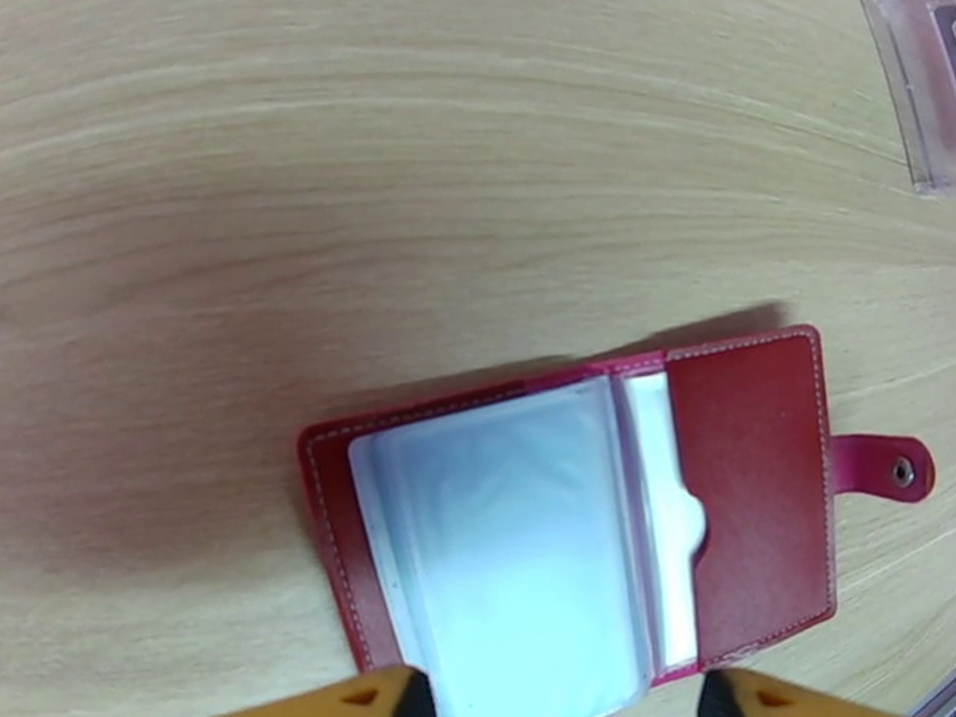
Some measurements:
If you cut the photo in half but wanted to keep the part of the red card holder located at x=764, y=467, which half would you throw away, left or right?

left

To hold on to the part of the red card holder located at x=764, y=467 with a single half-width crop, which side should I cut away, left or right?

left

